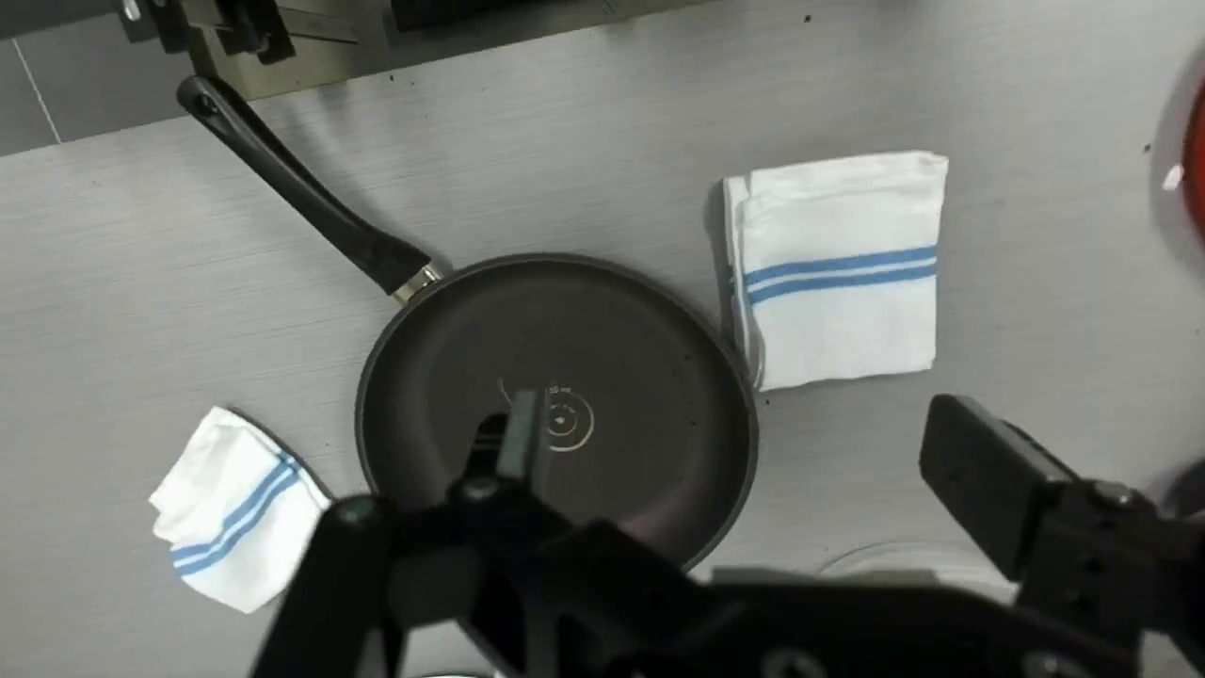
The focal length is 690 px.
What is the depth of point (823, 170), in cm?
48.3
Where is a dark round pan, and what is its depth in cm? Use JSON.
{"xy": [558, 323], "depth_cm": 55.5}
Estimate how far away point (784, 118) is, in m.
0.488
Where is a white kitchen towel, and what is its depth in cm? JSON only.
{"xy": [834, 219], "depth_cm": 49.3}
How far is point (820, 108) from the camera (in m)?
0.484
